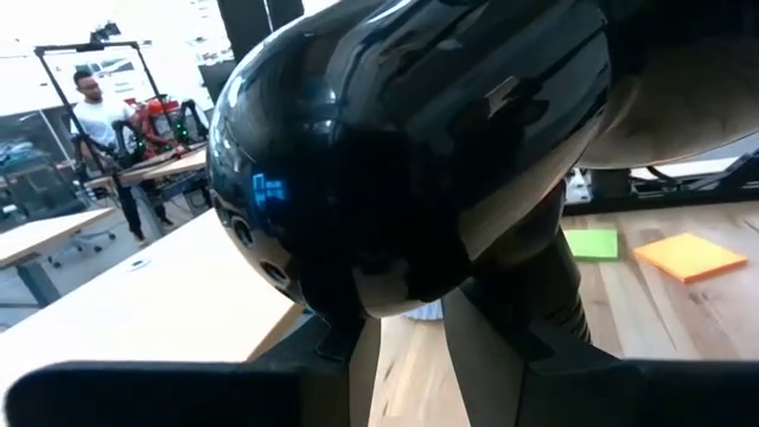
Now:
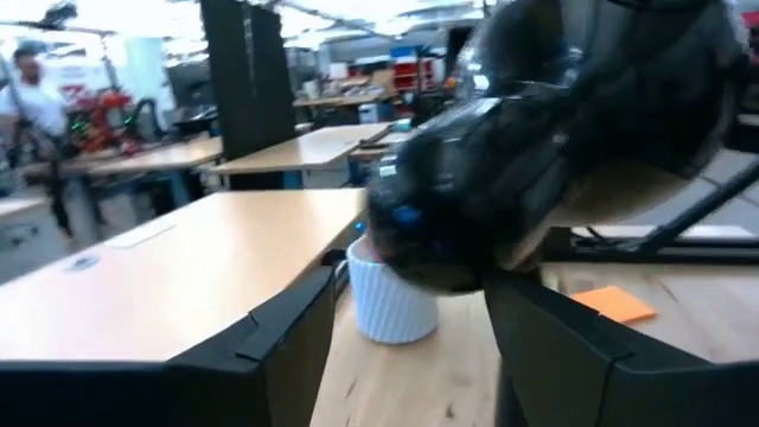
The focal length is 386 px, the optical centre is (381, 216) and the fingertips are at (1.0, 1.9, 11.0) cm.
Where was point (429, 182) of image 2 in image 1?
[296, 115]
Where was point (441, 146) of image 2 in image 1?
[322, 50]
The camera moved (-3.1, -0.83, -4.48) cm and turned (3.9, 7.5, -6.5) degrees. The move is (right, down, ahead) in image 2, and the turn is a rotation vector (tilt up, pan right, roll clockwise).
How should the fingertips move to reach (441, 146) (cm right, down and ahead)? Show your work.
In image 1: (322, 50)
Lens distortion: small
Without the rotation = (322, 50) rotated by (-3.9, -7.5, 6.5) degrees = (289, 68)
Shift in x = 289 - 441 = -152 px
Pixels from centre = 289 - 381 = -92 px
Depth = (focal length * move right - pixels from centre * move ahead) / shift = (386 * (-3.1) - (-92) * (-4.48)) / (-152) = (-1196.6 - 412.16) / (-152) = -1608.76 / (-152) = 10.6 cm
Right of the camera = (x - centre x) * depth / focal length = (441 - 381) * 10.6 / 386 = 1.6 cm
Down from the camera = (y - centre y) * depth / focal length = (146 - 216) * 10.6 / 386 = -1.9 cm
From the fingertips = (right, down, depth) - fingertips = (1.6, -1.9, 10.6) - (1.0, 1.9, 11.0) = (0.6, -3.8, -0.4) cm
Would closing now pinch that exact spot? no
